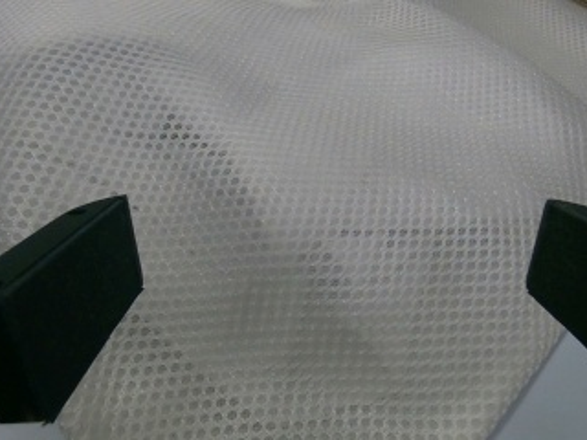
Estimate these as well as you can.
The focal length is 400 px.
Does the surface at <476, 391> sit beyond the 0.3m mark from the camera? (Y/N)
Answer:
N
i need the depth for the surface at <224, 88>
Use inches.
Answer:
Roughly 7.0in from the viewpoint.
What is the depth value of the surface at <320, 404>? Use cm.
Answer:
It's about 12.7cm away.
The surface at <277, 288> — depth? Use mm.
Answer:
About 138mm.
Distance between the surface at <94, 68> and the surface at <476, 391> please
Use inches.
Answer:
approx 7.2in
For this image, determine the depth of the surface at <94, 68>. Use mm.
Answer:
Its depth is about 159mm.
